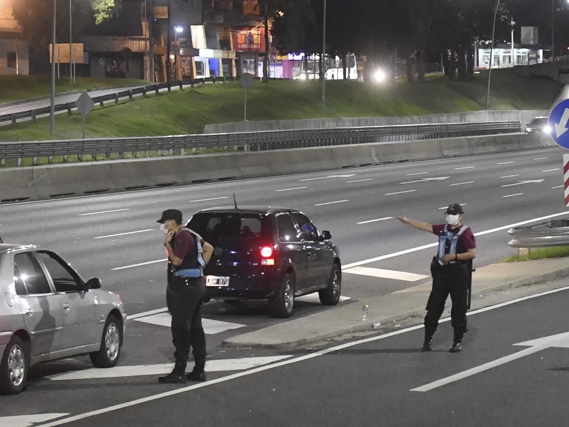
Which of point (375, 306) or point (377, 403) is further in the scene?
point (375, 306)

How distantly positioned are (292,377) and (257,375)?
14.8 inches

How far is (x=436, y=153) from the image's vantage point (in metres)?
58.0

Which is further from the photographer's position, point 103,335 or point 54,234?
point 54,234

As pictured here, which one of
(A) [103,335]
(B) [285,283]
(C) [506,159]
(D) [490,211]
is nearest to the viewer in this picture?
(A) [103,335]

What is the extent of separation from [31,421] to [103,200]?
992 inches

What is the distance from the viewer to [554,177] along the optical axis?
4484 cm

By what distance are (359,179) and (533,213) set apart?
1260cm

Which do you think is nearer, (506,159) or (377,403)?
(377,403)

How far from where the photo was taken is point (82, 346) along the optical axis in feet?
40.0

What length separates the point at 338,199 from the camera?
35284mm

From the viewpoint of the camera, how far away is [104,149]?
1970 inches

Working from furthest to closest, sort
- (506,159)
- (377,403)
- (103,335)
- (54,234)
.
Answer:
(506,159)
(54,234)
(103,335)
(377,403)

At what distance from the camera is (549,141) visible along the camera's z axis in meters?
68.0

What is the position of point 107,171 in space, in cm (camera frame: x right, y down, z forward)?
(-568, -134, 3851)

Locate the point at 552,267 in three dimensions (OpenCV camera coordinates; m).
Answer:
(4.58, 0.92, 20.36)

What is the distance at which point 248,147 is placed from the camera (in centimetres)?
5980

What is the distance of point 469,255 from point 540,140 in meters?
55.8

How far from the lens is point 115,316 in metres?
13.0

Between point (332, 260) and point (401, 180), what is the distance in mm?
25410

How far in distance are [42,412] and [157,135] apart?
57.5 metres

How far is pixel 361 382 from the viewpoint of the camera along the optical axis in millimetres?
11647

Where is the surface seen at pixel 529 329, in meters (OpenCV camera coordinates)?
(3.06, 1.45, 14.88)
